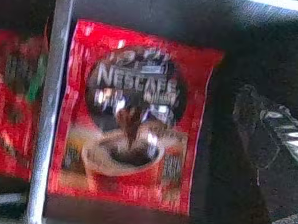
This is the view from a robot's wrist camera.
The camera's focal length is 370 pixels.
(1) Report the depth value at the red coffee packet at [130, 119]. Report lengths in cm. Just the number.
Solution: 15.8
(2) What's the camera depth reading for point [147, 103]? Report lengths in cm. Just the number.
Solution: 15.9
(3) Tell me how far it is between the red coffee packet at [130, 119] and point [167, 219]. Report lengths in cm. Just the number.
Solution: 4.3
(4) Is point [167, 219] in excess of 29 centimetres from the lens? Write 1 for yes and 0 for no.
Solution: 0
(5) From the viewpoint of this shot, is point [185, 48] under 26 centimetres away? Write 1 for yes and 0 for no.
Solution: 1
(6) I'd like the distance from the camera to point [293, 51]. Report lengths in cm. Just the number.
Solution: 13.3
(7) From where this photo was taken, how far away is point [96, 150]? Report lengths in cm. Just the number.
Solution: 15.6
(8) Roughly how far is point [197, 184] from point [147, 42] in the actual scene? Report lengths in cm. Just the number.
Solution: 6.5
